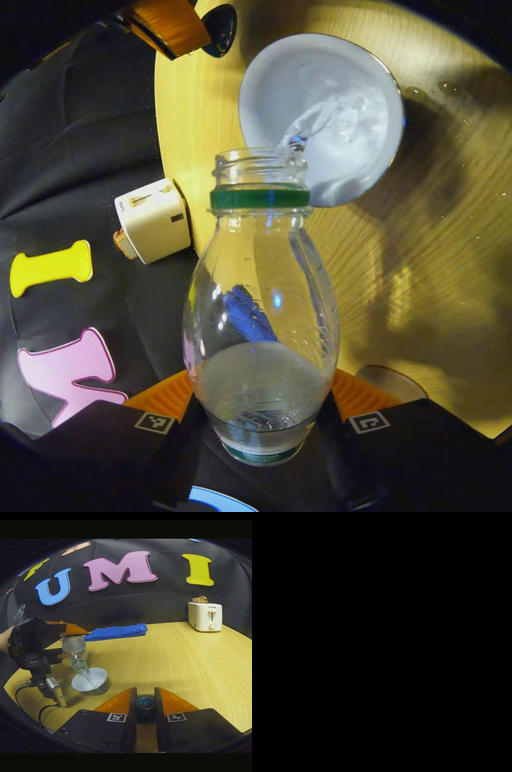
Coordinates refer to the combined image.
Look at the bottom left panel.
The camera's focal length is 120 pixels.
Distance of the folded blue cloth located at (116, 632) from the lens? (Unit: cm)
approx. 60.3 centimetres
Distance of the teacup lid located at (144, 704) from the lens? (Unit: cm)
approx. 10.4 centimetres
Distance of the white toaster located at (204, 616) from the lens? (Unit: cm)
approx. 40.2 centimetres
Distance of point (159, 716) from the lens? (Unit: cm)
approx. 7.0 centimetres
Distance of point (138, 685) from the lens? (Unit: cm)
approx. 24.9 centimetres
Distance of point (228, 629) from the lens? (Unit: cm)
approx. 41.6 centimetres
